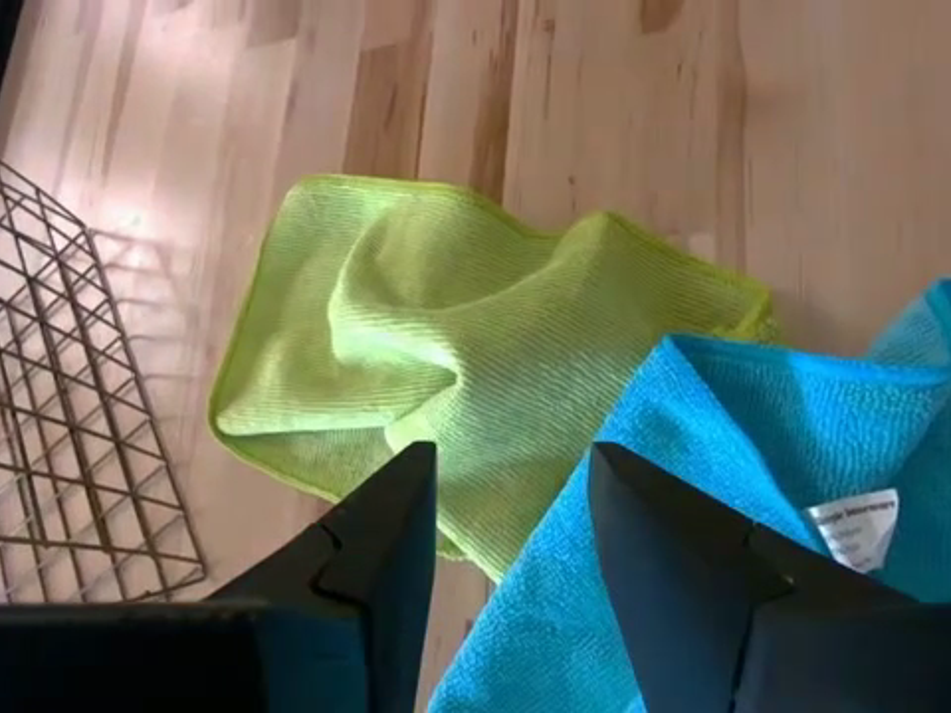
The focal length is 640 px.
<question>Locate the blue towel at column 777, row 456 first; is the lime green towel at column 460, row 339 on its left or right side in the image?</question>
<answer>left</answer>
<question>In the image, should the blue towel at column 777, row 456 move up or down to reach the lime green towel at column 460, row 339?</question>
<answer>up</answer>
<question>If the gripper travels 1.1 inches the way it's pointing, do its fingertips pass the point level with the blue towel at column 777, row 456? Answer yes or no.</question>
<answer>no</answer>
